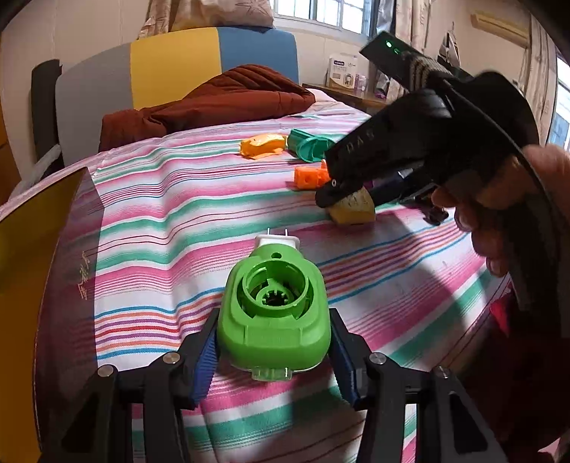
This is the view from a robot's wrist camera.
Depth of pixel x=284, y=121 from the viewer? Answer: Roughly 18.7 inches.
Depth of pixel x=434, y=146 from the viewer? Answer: Roughly 3.5 inches.
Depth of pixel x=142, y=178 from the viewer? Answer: Roughly 10.1 inches.
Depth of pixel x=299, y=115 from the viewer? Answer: Roughly 20.5 inches.
